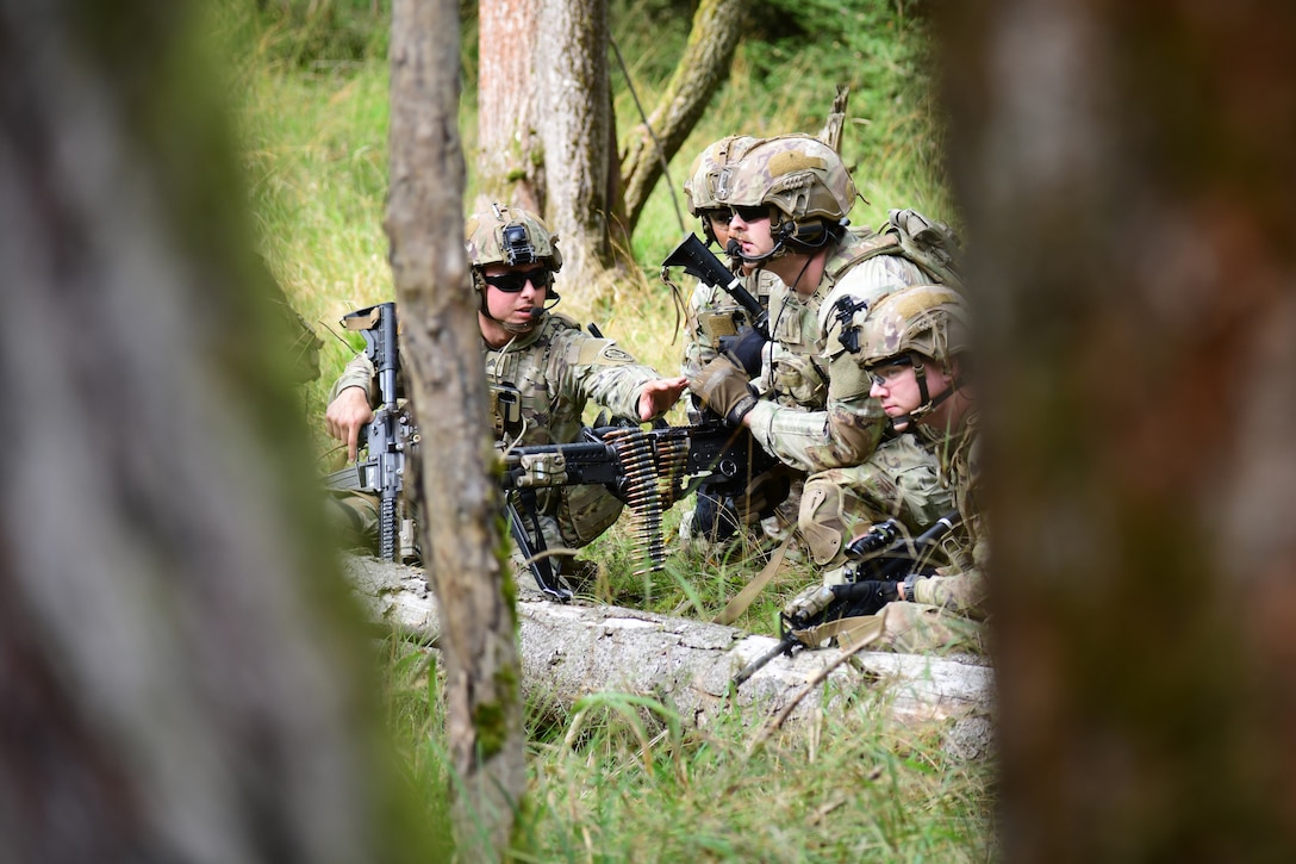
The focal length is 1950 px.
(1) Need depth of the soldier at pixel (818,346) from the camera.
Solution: Approximately 161.8 inches.
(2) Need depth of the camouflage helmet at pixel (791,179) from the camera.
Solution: Approximately 164.5 inches.
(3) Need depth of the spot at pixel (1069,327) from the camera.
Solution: Approximately 74.0 inches.
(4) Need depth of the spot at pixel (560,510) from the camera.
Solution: Approximately 167.6 inches.
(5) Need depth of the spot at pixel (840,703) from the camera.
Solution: Approximately 116.2 inches.
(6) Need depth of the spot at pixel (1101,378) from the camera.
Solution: Approximately 73.8 inches.
